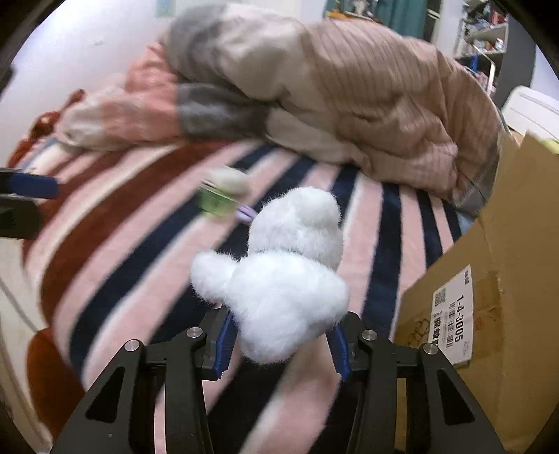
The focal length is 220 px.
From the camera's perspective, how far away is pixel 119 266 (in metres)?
0.157

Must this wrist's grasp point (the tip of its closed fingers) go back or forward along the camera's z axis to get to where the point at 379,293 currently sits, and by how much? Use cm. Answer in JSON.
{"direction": "forward", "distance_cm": 4.8}

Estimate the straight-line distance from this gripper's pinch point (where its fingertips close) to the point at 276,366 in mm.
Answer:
53

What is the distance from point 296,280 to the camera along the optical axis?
3.28 inches

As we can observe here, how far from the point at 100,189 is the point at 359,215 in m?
0.345

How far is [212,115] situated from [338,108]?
194 millimetres

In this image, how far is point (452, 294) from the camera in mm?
94

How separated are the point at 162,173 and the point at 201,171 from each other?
5.4 centimetres

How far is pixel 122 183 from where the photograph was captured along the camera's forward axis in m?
0.225

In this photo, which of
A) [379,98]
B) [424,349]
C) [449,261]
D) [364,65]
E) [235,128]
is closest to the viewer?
[424,349]

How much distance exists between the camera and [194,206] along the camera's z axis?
0.219 meters

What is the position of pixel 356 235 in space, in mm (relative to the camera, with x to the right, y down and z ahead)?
(83, -3, 221)

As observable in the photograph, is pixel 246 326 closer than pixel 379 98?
Yes

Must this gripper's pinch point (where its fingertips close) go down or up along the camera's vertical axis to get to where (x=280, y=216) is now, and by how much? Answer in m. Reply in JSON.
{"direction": "up", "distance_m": 0.047}

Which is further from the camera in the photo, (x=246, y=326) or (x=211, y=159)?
(x=211, y=159)

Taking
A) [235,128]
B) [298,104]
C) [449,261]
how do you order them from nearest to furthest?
[449,261] < [298,104] < [235,128]

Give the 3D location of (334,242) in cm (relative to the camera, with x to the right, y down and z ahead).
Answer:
(2.7, 0.2, 10.4)

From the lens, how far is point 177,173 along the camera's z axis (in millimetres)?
249

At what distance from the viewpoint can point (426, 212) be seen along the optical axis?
0.273m

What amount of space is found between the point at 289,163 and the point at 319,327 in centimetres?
26.7

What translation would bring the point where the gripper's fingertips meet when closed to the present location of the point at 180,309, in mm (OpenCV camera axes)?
(-78, 19, 19)

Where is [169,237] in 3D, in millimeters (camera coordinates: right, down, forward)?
(-105, -1, 188)

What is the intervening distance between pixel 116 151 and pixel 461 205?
2.083 feet

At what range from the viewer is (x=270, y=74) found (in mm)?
243

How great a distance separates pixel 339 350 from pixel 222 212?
0.580 ft

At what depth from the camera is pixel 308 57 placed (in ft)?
0.673

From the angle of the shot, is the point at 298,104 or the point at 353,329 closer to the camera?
the point at 353,329
